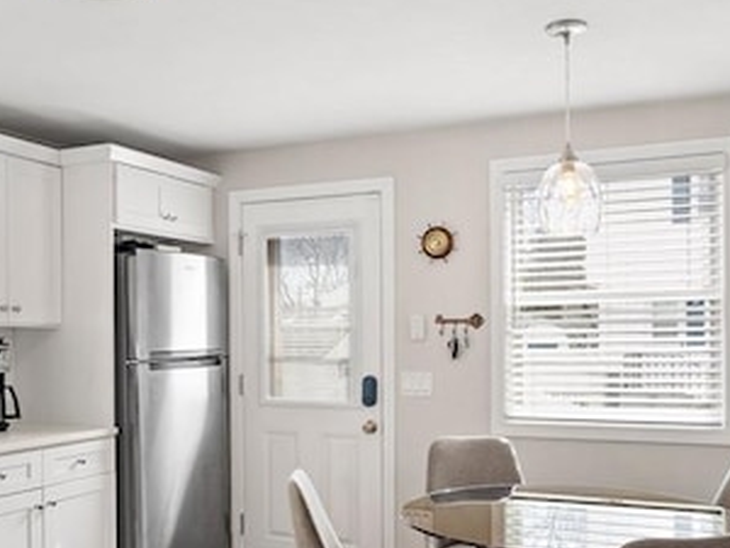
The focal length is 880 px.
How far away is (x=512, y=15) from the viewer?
2.99 meters

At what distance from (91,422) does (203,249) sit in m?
1.28

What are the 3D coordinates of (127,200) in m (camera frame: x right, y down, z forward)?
(-1.14, -0.34, 4.25)

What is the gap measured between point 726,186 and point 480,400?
4.77ft

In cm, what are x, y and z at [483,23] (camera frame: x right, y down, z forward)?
(39, -83, 306)

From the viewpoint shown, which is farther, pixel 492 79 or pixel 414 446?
pixel 414 446

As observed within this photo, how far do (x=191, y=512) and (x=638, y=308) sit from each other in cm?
241

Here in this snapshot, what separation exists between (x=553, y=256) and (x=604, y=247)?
0.77ft

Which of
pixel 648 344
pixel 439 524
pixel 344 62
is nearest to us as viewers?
pixel 439 524

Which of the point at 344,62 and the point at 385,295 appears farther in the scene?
the point at 385,295

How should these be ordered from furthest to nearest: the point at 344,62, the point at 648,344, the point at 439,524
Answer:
1. the point at 648,344
2. the point at 344,62
3. the point at 439,524

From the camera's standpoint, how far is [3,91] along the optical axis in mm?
3710

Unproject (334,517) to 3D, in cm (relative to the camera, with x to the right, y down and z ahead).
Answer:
(-16, 129, 455)

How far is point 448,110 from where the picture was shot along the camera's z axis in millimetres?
4186

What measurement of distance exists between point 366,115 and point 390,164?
1.35 ft

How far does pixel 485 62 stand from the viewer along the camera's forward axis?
3.47m

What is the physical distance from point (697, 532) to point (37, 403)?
3111 mm

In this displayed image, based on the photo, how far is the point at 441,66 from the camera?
3.53 metres

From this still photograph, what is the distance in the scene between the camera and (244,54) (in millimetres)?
3322

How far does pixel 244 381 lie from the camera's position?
4.79m

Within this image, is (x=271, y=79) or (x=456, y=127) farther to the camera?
(x=456, y=127)

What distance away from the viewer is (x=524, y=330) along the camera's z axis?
426 centimetres

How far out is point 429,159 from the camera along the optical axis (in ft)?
14.8
